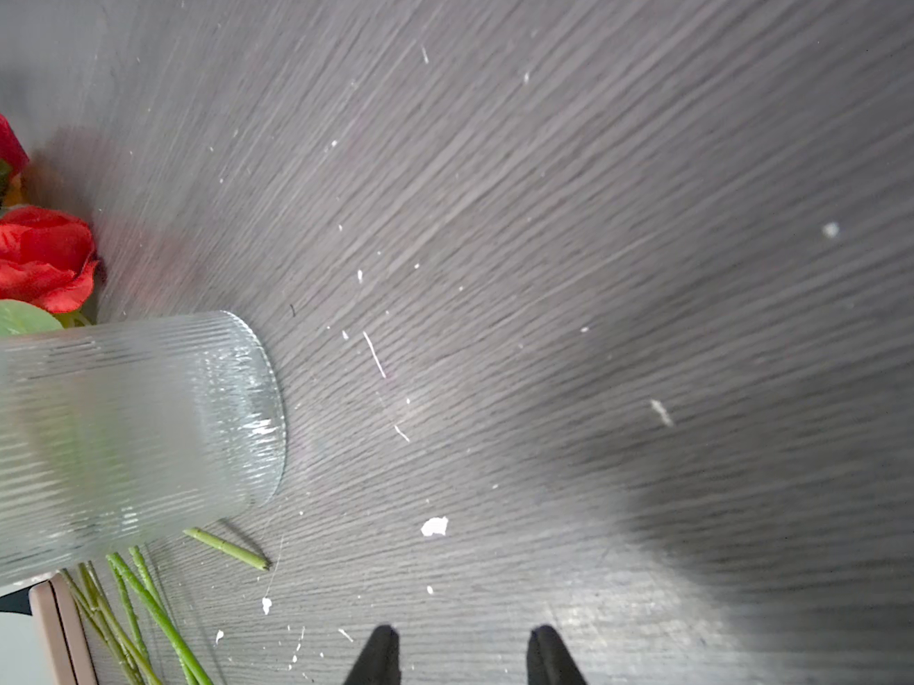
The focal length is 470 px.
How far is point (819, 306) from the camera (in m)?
0.081
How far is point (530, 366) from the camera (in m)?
0.118
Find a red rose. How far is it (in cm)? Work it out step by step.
Location: (26, 257)
Opposite edges: (9, 299), (24, 206)
Size in pixels = sqrt((24 - 9)**2 + (299 - 206)**2) = 94 px
Real size ~ 5.7 cm
Distance from the camera = focal length * real size / size in pixels = 470 * 5.7 / 94 = 28.5 cm
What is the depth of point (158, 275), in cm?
25.2
